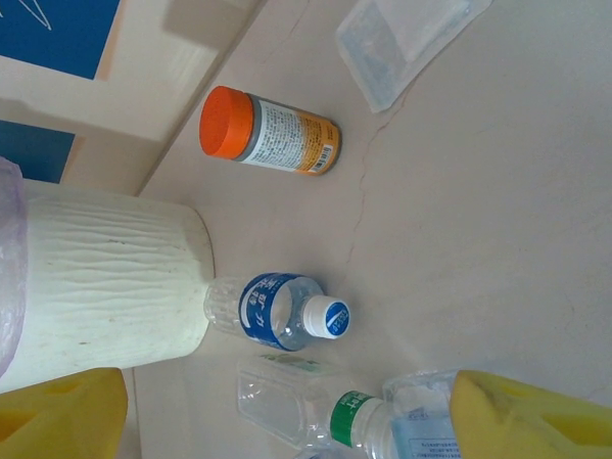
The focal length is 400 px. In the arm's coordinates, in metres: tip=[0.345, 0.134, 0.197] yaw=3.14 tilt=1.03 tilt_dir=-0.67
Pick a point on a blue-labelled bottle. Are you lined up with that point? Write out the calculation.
Blue-labelled bottle: pixel (280, 310)
Where the gripper would land, going straight down: (571, 331)
Error right in the picture ≈ -0.178 m
Error up in the picture ≈ 0.003 m
Picture right, in the arm's axes = (cos(yaw), sin(yaw)) = (cos(3.14), sin(3.14)) = (-1.000, 0.002)
Picture up, in the arm's axes = (-sin(yaw), cos(yaw)) = (-0.002, -1.000)
Move = error right × picture right + error up × picture up = -0.178 × (-1.000, 0.002) + 0.003 × (-0.002, -1.000) = (0.178, -0.003) m
Goal = tip + move = (0.345, 0.134) + (0.178, -0.003) = (0.523, 0.131) m
Distance to move = √(0.178² + (-0.003)²) = 0.178 m
Lined up (within 0.02 m)? 0.178 ≥ 0.02, so no
